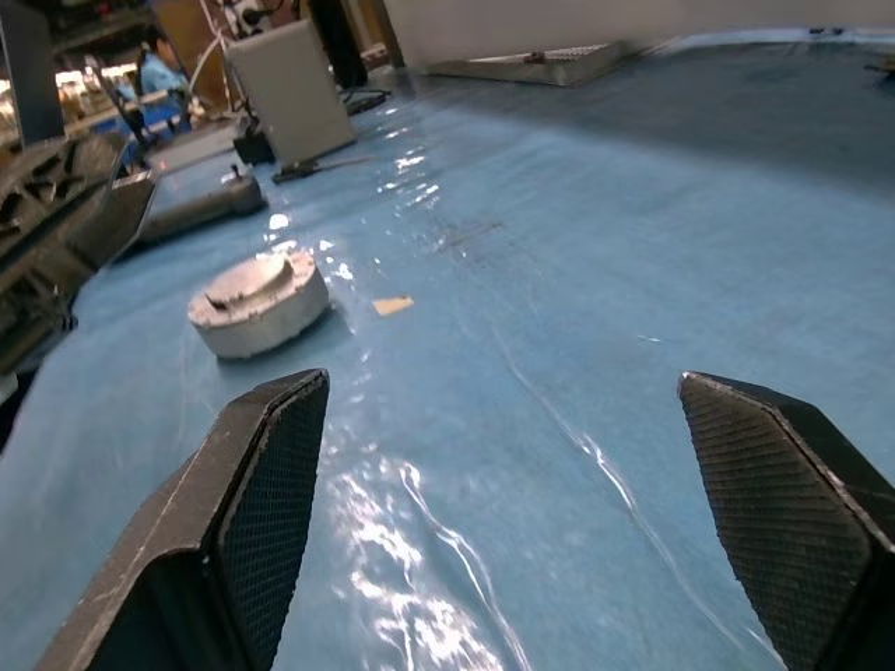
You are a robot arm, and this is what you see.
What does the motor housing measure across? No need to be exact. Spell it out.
eight centimetres
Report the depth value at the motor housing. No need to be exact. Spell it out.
thirty-three centimetres
